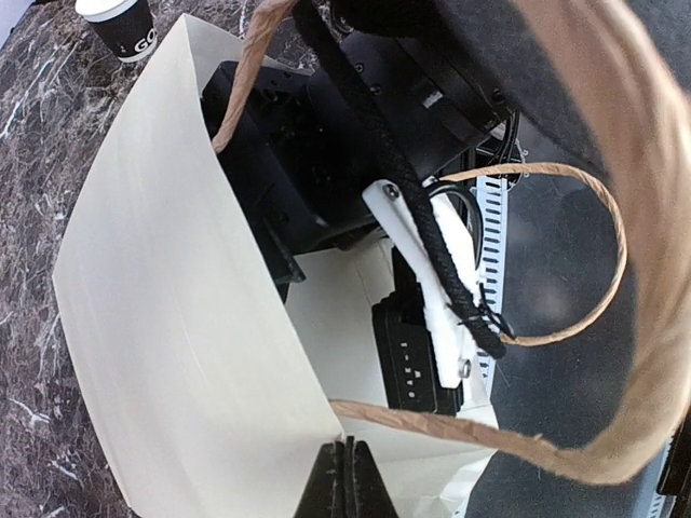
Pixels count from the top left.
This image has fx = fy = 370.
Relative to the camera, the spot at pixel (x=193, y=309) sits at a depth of 111 millimetres.
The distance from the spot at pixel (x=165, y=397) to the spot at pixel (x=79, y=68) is 511 millimetres.
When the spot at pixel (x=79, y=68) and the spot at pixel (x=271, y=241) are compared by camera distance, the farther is the spot at pixel (x=79, y=68).
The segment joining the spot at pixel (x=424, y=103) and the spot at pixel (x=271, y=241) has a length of 58 millimetres.
